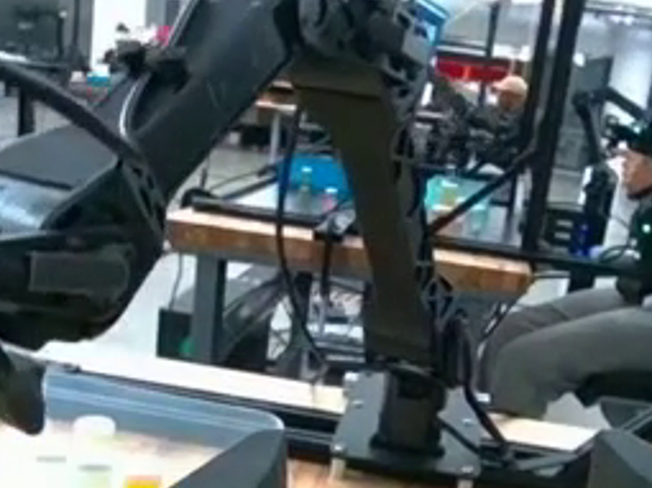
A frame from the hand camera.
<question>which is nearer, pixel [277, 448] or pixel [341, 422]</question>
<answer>pixel [277, 448]</answer>
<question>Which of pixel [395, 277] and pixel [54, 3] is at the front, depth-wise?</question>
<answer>pixel [395, 277]</answer>
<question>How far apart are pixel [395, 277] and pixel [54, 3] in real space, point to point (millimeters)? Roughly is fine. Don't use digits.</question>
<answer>four thousand five hundred seventy-one millimetres</answer>
